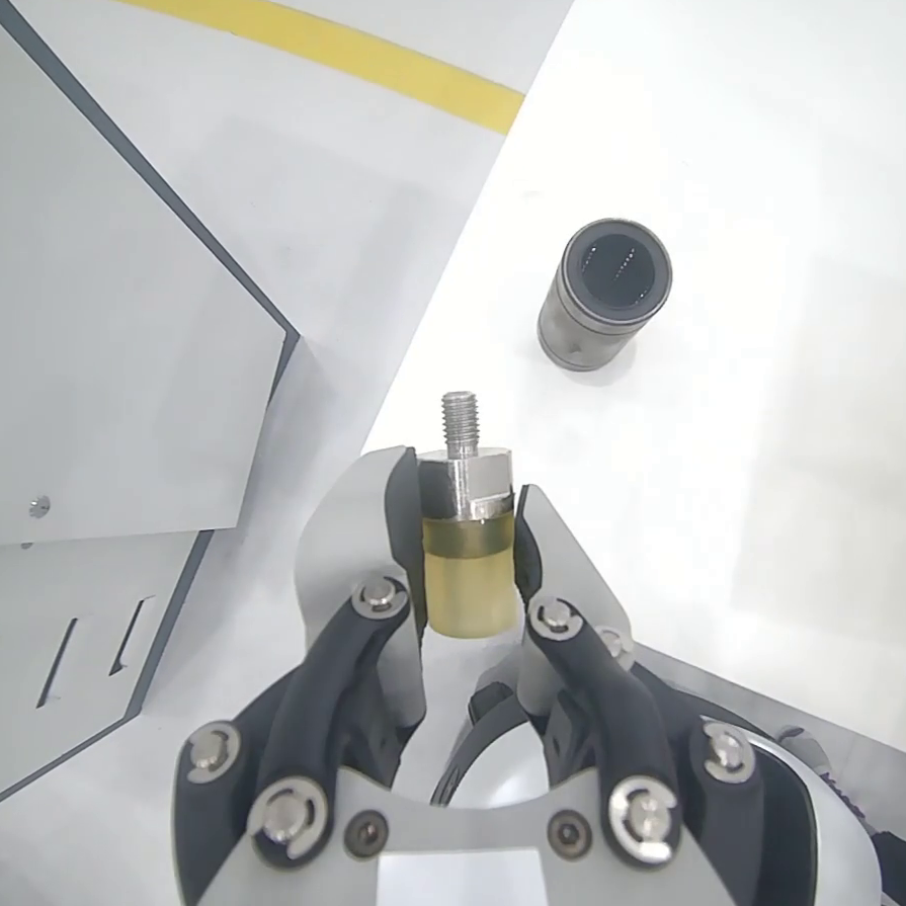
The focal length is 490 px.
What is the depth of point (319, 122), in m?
0.902
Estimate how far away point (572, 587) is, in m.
0.100
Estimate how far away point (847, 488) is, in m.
0.289
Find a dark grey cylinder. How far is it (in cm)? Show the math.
Location: (610, 282)
Edge pixels: (561, 257), (638, 331)
Apparent span = √((638 − 561)² + (331 − 257)²) = 107 px
True span ≈ 4.8 cm
Depth = focal length × true span / apparent span = 490 × 4.8 / 107 = 22.0 cm
